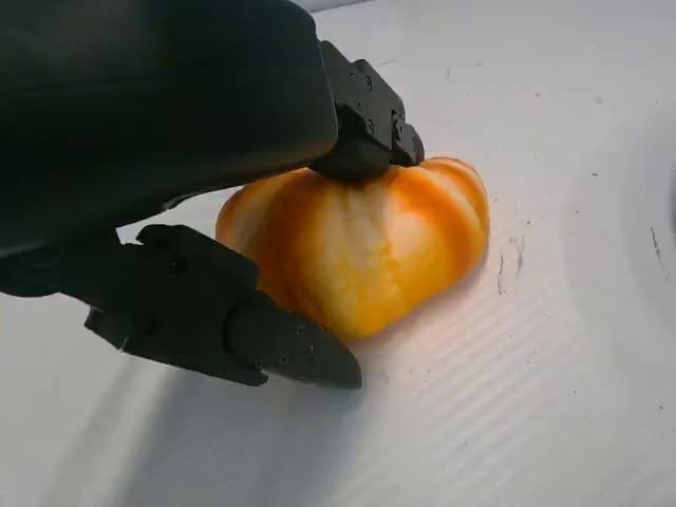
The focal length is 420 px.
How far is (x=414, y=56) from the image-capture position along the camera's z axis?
31.3cm

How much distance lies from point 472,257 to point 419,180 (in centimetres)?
3.4

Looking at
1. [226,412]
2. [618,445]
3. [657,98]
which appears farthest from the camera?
[657,98]

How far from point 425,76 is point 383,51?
0.064 m

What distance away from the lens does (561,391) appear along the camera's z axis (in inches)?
5.07

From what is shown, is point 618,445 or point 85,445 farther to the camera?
point 85,445

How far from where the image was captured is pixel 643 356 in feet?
0.425

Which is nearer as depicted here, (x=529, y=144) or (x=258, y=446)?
(x=258, y=446)

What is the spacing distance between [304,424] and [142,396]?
74 mm

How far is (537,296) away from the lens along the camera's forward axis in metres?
0.153

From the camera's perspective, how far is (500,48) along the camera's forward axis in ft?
0.949

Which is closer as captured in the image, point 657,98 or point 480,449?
point 480,449

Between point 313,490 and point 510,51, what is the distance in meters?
0.291

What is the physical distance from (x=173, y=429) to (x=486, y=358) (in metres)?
0.118

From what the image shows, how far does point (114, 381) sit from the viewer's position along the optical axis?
17.9 cm

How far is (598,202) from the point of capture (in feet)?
0.575

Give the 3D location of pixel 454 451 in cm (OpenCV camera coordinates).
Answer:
(3.4, 6.0, 12.5)

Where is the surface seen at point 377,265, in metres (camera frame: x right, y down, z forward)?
(0.011, 0.003, 0.136)

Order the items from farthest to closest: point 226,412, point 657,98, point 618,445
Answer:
point 657,98 > point 226,412 > point 618,445

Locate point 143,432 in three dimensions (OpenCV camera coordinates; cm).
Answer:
(-7.7, 6.8, 15.8)

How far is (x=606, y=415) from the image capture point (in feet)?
0.397

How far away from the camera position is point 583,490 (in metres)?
0.110

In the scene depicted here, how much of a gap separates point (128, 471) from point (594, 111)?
0.270 meters
